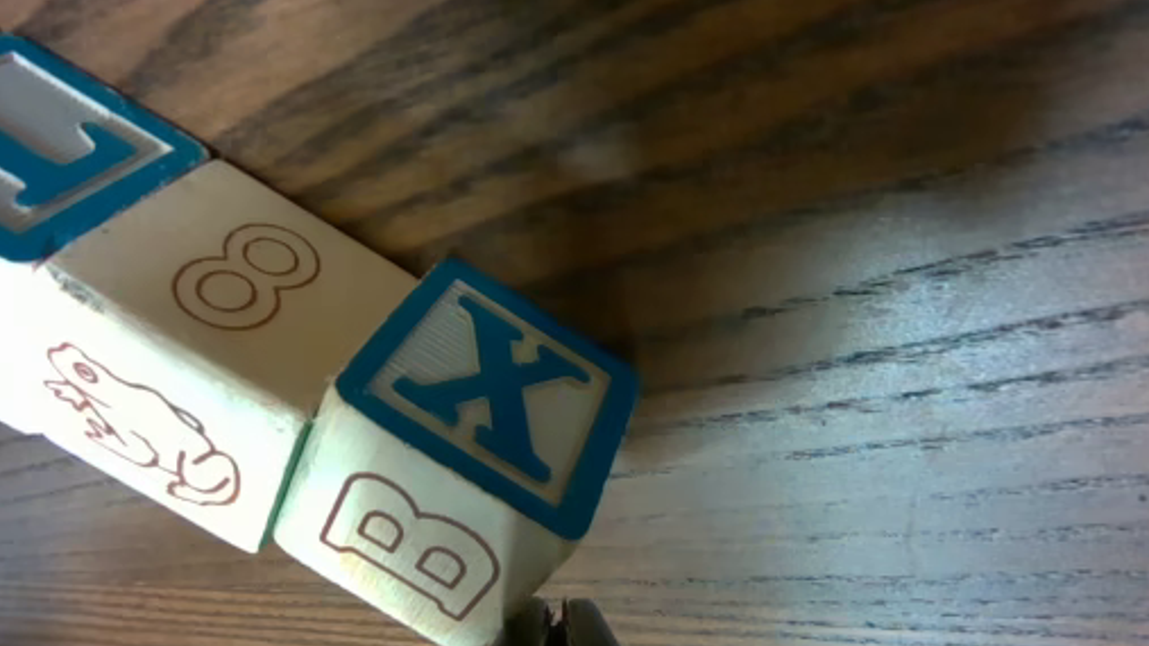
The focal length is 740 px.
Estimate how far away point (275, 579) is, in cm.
16.0
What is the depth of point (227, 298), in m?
0.08
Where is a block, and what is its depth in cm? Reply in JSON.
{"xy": [454, 465], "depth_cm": 7.5}
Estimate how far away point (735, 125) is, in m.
0.07
